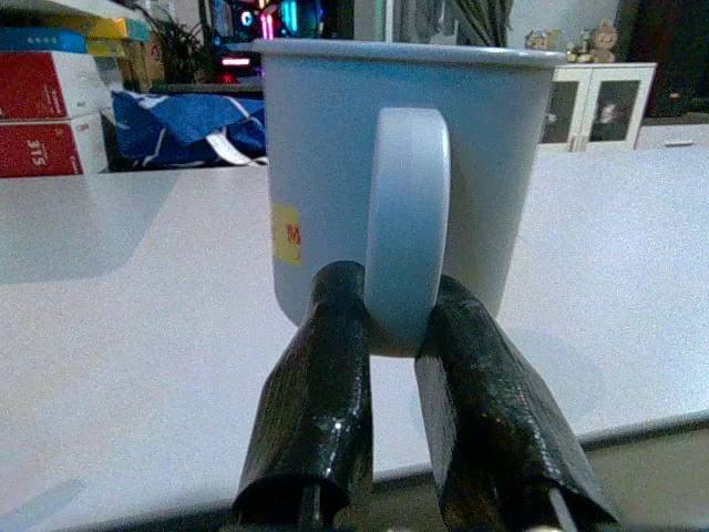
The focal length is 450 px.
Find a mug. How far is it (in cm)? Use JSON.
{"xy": [400, 167], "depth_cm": 8.1}
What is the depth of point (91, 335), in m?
0.306
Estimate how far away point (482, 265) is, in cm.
12.3
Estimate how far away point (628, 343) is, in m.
0.298
